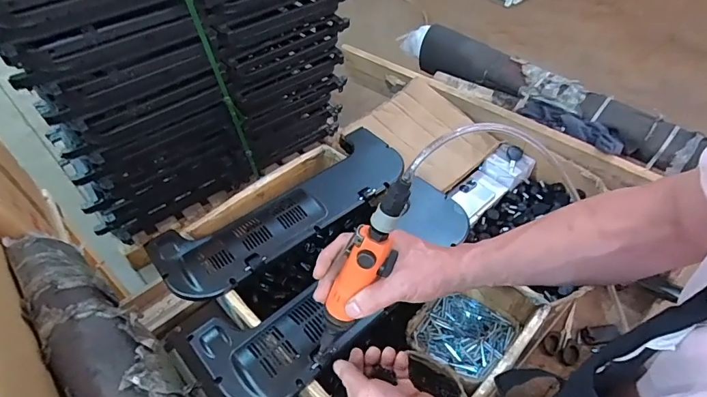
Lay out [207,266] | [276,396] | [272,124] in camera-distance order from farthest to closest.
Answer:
[272,124], [207,266], [276,396]

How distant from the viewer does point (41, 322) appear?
61.8 centimetres

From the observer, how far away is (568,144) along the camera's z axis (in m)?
0.88

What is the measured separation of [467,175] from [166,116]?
102.9cm

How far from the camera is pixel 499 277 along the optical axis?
17.95 inches

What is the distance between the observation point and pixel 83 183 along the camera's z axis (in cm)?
142.4

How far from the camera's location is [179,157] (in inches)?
68.43

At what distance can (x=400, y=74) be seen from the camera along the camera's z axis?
3.517 ft

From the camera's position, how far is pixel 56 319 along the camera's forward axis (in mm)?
616

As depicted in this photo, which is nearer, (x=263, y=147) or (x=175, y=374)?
(x=175, y=374)

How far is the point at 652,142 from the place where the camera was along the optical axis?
86.5 cm

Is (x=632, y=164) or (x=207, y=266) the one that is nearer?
(x=207, y=266)

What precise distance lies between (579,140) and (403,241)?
23.59 inches

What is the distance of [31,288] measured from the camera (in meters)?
0.65

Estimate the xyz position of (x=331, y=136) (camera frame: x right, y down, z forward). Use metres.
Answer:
(-0.106, -0.299, 2.032)

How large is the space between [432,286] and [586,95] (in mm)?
727

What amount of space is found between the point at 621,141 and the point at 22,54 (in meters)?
1.41

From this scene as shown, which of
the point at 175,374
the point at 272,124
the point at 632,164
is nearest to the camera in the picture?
the point at 175,374

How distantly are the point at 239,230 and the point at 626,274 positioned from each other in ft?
1.80

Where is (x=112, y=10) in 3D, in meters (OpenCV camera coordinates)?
(-0.639, -0.499, 1.125)

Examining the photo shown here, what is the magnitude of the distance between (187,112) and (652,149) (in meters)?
1.33

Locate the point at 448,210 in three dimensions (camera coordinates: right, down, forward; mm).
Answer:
(167, 21, 741)

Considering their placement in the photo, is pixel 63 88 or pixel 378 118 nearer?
pixel 378 118
